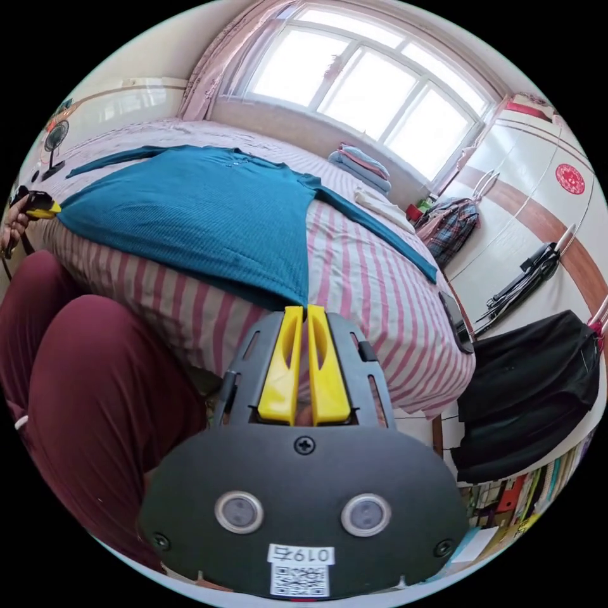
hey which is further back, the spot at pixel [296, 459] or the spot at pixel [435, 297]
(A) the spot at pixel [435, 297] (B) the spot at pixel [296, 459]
(A) the spot at pixel [435, 297]
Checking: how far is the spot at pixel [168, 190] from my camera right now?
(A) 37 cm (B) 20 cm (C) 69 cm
(B) 20 cm
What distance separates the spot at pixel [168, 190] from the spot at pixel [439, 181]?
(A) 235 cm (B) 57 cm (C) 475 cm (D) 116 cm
(A) 235 cm
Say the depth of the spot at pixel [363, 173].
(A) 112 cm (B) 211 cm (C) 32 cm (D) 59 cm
(A) 112 cm
